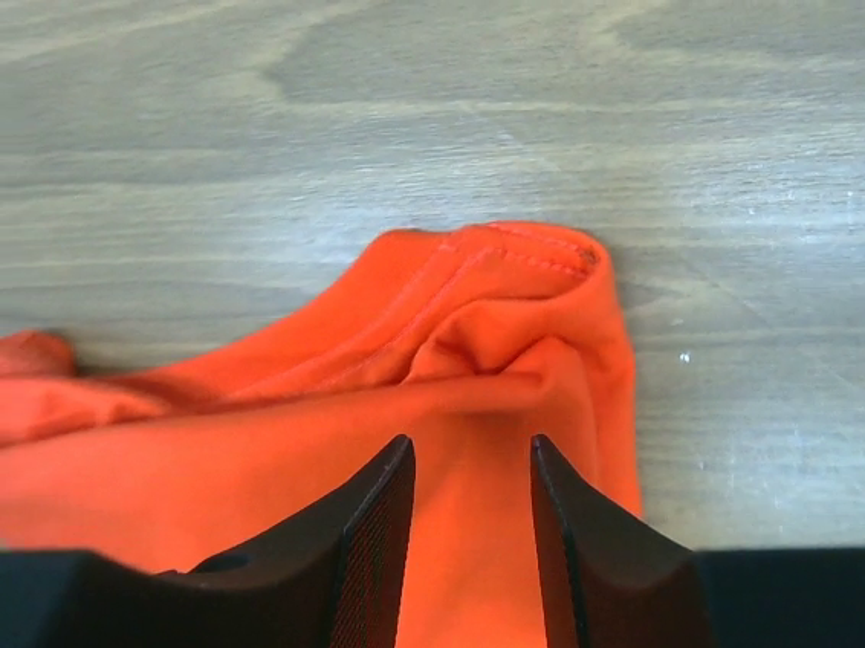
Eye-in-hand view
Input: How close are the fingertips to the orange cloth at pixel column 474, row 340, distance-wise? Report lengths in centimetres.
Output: 3.9 cm.
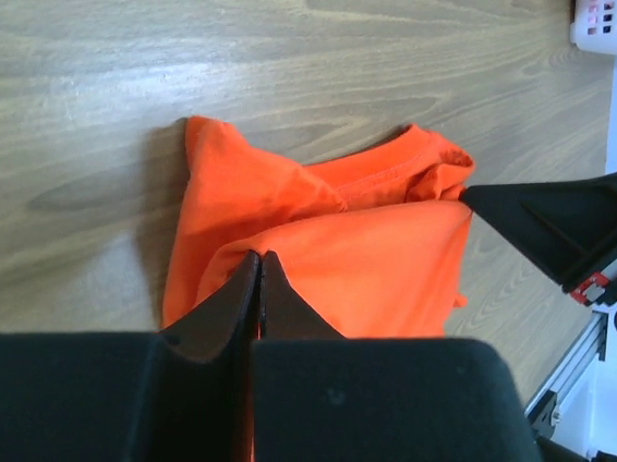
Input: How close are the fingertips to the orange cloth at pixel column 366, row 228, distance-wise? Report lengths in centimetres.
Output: 8.5 cm.
